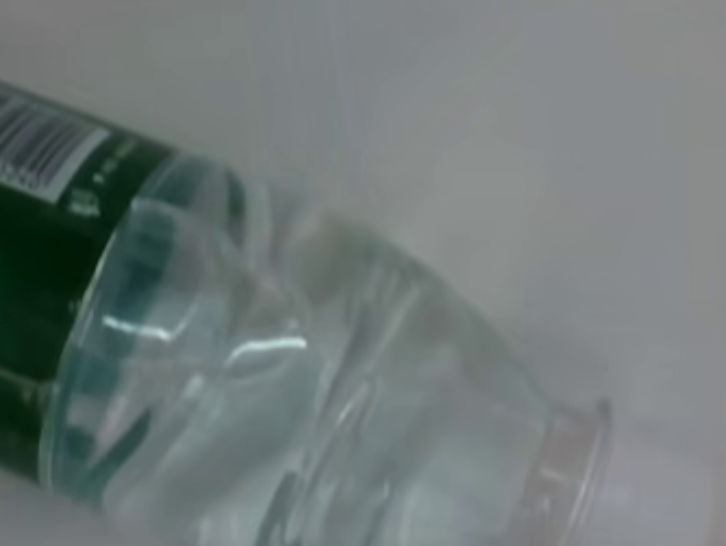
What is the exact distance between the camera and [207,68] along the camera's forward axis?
0.871 feet

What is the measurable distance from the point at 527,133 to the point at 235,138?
0.06 m

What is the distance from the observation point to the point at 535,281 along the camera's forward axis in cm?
25.3

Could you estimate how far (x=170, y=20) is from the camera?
0.882 ft

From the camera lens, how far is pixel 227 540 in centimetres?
20.3

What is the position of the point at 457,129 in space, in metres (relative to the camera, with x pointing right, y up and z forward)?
(0.019, 0.029, 0.263)

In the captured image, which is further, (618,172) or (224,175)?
(618,172)

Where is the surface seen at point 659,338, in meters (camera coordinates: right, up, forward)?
(0.055, -0.012, 0.251)

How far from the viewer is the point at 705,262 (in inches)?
10.09

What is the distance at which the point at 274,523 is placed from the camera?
0.658 feet

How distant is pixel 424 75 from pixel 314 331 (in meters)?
0.09

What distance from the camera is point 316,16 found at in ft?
0.89

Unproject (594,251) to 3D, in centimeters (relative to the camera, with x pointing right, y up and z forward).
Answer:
(4.4, 0.4, 25.6)

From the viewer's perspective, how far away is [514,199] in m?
0.26

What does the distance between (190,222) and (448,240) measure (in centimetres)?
7.3

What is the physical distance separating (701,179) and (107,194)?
0.406 ft

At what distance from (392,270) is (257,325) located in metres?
0.03

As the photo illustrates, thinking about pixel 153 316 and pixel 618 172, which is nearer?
pixel 153 316

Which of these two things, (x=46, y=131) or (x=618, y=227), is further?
(x=618, y=227)

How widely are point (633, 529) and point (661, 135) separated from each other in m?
0.09

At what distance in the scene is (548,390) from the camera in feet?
0.81
